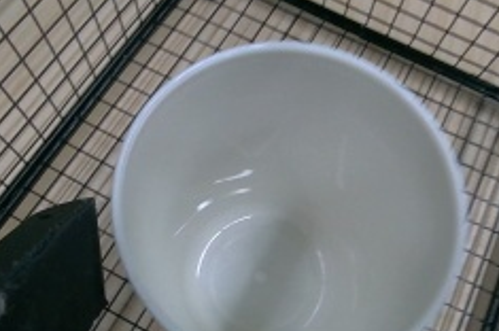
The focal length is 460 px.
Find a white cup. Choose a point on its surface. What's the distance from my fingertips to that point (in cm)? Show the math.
Where the fingertips would meet: at (300, 219), depth: about 11.4 cm
White cup: at (287, 204), depth: about 18.1 cm
Ahead = object depth - fingertip depth = 18.1 - 11.4 = 6.7 cm
Right of the fingertips: about 0.1 cm
Down from the fingertips: about -0.1 cm
Total distance = sqrt(ahead^2 + right^2 + down^2) = sqrt(6.7^2 + 0.1^2 + (-0.1)^2) = 6.7 cm
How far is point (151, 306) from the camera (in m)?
0.08
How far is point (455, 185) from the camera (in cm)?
9.5
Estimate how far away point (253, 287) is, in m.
0.19
